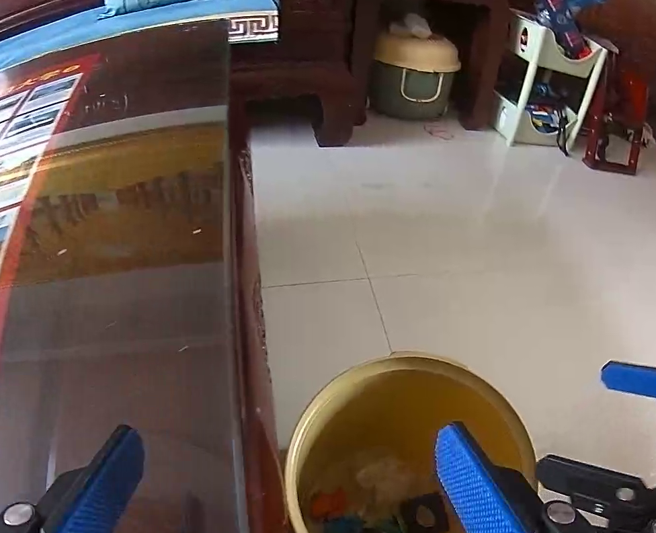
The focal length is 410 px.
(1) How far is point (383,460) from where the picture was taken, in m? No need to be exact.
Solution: 0.58 meters or so.
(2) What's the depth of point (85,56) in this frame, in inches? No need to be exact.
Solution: 20 inches from the camera.
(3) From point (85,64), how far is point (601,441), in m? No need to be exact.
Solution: Straight line: 1.15 meters.
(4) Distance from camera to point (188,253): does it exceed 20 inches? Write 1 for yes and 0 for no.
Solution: 0
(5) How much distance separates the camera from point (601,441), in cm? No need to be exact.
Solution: Maybe 68 centimeters.
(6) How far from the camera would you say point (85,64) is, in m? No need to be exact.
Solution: 0.47 meters, roughly.
